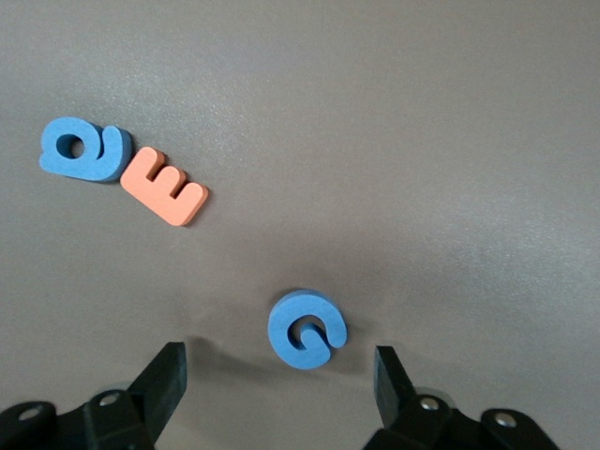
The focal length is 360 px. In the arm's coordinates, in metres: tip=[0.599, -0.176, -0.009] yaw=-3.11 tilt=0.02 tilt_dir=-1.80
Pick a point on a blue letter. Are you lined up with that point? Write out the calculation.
Blue letter: pixel (307, 327)
Where the gripper would land: (280, 366)
Offset right in the picture ≈ 0.013 m
Offset up in the picture ≈ 0.022 m
Picture right, in the arm's axes = (cos(yaw), sin(yaw)) = (cos(-3.11), sin(-3.11)) = (-1.000, -0.032)
Picture up, in the arm's axes = (-sin(yaw), cos(yaw)) = (0.032, -1.000)
Move = offset right · picture right + offset up · picture up = 0.013 · (-1.000, -0.032) + 0.022 · (0.032, -1.000) = (-0.012, -0.022) m
Target = tip + move = (0.599, -0.176) + (-0.012, -0.022) = (0.587, -0.198) m
Length of the move = √((-0.012)² + (-0.022)²) = 0.025 m
Lined up (within 0.02 m)? 0.025 ≥ 0.02, so no
